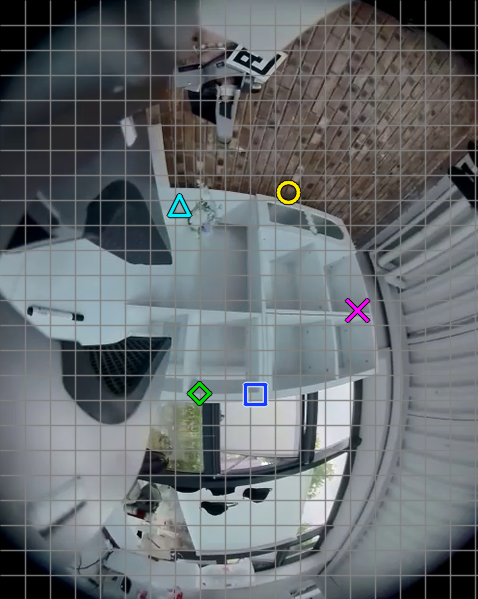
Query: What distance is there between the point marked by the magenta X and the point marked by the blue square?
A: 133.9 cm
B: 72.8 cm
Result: B
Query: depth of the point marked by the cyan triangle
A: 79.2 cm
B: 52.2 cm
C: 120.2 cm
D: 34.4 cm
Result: A
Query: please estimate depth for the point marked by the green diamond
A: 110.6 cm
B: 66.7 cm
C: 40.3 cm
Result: C
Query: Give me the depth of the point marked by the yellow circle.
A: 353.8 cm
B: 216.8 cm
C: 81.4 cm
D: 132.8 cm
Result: C
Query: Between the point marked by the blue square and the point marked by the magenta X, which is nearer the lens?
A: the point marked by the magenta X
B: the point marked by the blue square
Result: B
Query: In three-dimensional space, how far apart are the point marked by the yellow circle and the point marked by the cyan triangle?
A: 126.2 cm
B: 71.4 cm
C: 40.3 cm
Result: B
